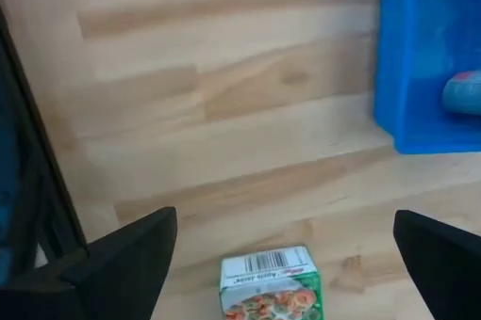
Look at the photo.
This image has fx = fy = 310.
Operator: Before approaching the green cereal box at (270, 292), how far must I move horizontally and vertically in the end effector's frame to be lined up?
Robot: 2 mm left, 105 mm down
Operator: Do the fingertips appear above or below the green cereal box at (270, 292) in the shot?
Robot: above
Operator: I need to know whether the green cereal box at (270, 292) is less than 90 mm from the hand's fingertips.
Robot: no
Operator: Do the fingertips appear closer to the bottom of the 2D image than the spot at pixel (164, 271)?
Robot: no
